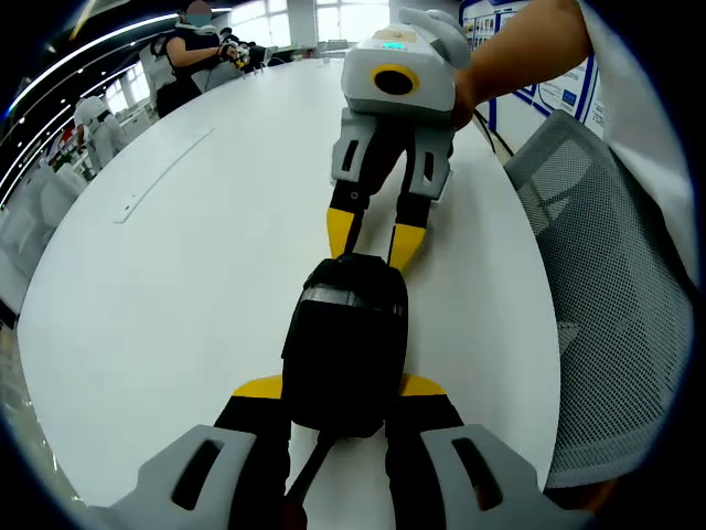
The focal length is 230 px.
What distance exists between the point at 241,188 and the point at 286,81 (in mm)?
762

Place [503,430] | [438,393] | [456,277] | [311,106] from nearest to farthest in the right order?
[438,393] → [503,430] → [456,277] → [311,106]

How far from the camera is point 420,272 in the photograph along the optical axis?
0.186 metres

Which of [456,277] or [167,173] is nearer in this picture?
[456,277]

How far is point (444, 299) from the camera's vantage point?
171 millimetres

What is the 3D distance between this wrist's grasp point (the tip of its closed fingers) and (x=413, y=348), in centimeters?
5.5

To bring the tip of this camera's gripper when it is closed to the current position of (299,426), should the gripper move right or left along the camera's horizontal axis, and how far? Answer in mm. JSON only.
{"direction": "left", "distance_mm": 34}

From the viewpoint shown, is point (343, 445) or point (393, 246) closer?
point (343, 445)

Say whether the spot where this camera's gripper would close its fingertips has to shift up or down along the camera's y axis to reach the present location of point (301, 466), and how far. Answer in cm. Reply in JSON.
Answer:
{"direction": "down", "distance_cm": 6.6}

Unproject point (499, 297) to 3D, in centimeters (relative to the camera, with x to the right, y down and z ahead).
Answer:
(13.0, 2.6, 17.0)

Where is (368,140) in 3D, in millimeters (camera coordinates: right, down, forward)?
(15, -94, 155)

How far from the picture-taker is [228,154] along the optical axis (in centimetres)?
31.3

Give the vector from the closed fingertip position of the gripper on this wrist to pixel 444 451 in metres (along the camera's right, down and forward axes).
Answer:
(0.026, -0.002, -0.064)

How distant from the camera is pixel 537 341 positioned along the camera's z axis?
0.475ft

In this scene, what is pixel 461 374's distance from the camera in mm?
138

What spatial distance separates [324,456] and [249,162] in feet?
1.130

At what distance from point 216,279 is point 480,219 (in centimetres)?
27.1

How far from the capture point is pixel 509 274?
7.21 inches

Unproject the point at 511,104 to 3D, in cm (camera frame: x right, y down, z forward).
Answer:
(186.6, -186.9, 167.2)

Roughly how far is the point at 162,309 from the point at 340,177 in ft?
0.647

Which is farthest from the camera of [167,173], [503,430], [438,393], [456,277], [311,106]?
[311,106]

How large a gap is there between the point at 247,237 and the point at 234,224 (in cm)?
2.9

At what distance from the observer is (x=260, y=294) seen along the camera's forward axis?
6.91 inches

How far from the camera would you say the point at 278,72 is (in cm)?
88.1

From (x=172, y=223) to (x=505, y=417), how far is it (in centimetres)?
38.8

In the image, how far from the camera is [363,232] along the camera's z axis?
0.210 m

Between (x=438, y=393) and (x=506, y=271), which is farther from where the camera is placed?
(x=506, y=271)
